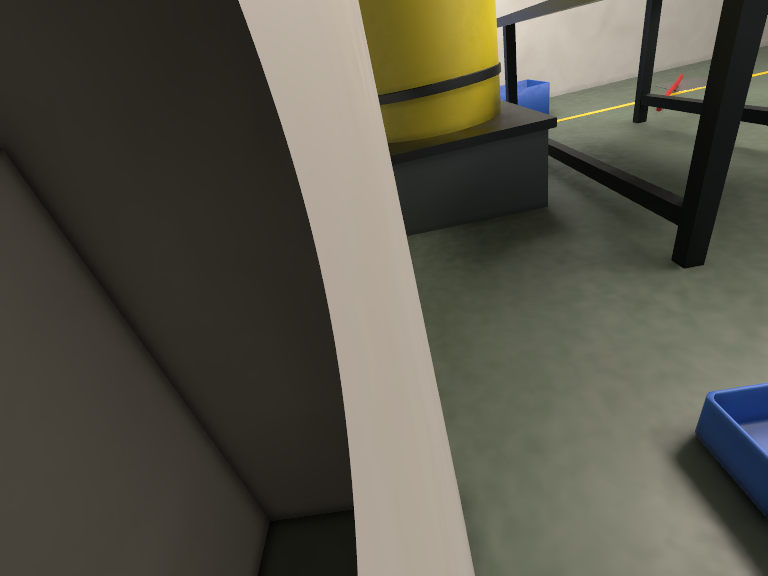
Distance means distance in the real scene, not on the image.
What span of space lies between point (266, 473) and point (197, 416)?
0.18 meters

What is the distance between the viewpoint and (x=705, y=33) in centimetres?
391.6

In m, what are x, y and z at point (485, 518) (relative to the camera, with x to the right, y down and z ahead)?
(0.190, 0.432, 0.701)

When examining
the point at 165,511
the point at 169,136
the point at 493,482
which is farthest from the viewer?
the point at 493,482

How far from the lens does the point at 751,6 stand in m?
0.84

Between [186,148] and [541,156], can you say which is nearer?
[186,148]

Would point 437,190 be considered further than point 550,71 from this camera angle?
No

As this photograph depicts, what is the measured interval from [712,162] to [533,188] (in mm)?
768

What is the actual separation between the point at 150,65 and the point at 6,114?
0.16 metres

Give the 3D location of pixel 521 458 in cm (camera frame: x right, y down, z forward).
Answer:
(28.8, 35.7, 78.3)

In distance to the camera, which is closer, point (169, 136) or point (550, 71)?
point (169, 136)

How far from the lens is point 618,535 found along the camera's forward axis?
0.63 meters

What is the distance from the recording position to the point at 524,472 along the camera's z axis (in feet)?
2.48

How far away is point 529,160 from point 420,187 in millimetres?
499

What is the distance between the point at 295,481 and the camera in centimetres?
71.5

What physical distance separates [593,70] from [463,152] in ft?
11.68

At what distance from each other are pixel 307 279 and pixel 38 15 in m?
0.35

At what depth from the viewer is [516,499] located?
28.23 inches

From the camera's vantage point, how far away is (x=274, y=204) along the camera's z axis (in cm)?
43.3

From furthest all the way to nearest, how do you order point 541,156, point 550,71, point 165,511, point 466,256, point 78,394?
point 550,71 > point 541,156 > point 466,256 > point 165,511 > point 78,394

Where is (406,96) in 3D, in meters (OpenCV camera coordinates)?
(0.102, -0.872, 1.703)

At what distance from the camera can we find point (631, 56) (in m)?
4.01

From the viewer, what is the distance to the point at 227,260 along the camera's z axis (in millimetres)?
469
